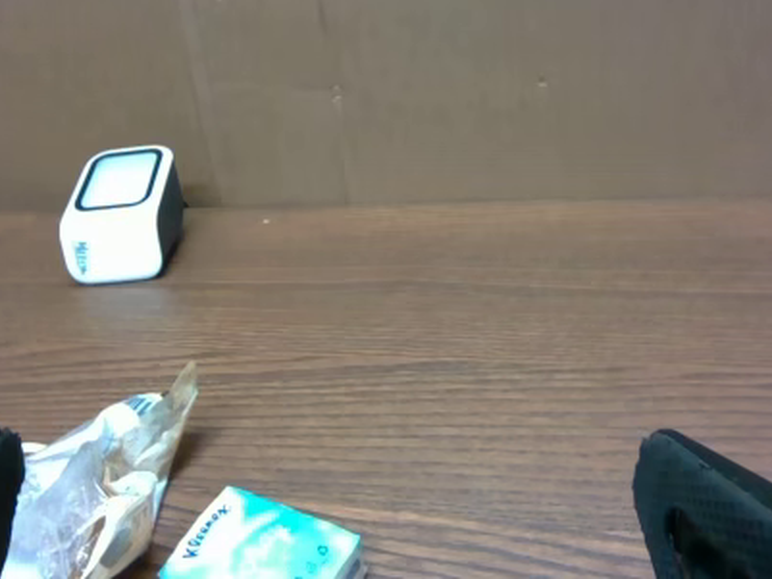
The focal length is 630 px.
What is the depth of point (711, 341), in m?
0.386
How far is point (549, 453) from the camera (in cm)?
32.4
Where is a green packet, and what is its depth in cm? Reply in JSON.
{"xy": [253, 539], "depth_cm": 26.5}
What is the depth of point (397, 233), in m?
0.579
